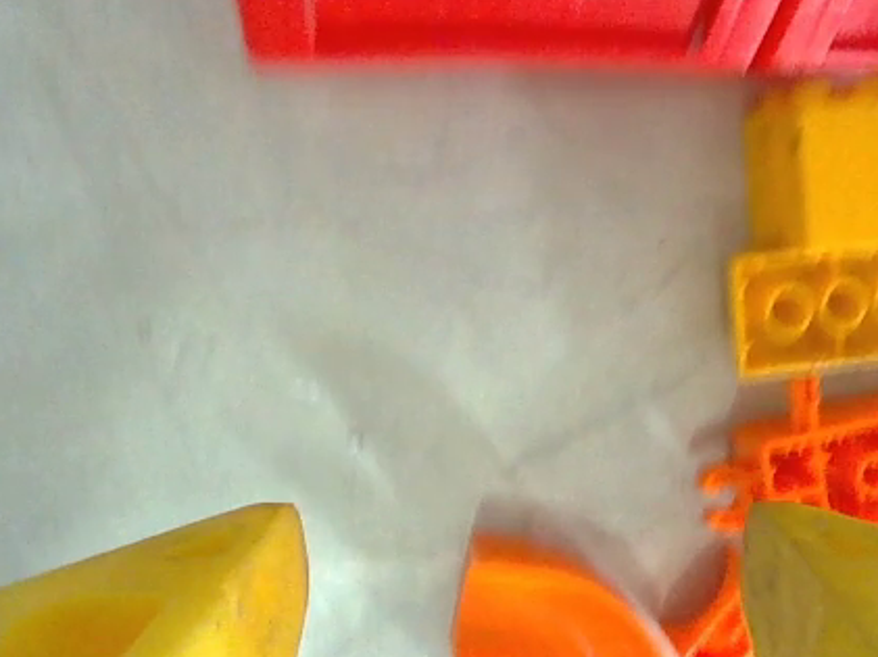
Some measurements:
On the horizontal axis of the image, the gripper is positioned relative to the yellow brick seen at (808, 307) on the left.
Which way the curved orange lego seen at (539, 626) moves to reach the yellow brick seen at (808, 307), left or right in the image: right.
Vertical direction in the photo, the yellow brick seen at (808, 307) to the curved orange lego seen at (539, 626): down.
